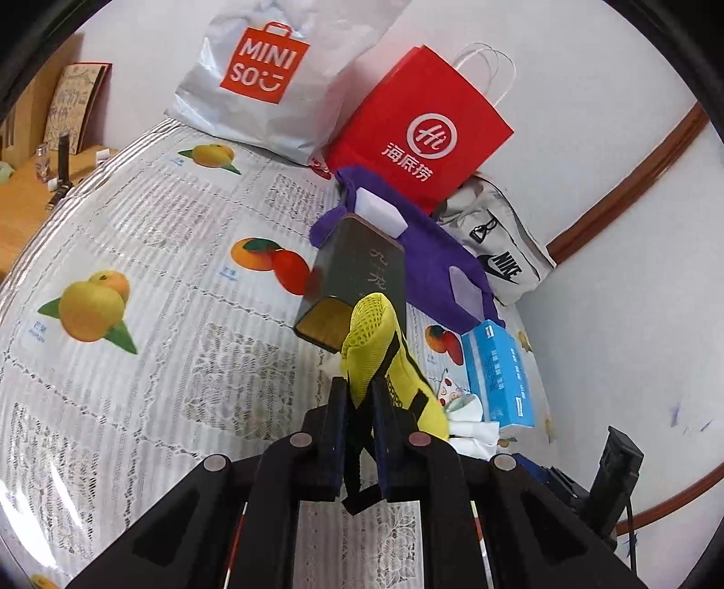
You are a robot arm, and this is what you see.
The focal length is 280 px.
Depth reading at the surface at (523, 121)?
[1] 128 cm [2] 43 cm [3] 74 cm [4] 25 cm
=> 2
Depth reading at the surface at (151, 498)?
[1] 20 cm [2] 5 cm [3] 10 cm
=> 3
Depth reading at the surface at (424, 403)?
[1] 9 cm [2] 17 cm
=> 2
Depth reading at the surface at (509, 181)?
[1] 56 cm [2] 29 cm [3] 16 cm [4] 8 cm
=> 1
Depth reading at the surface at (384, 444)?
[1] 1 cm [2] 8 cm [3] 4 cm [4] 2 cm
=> 2
